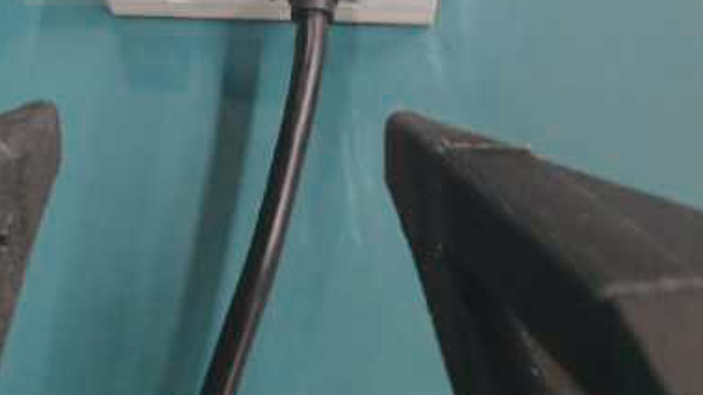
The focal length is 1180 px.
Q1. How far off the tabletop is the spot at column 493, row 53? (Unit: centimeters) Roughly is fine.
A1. 0

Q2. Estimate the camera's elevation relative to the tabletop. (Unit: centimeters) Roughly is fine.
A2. 21

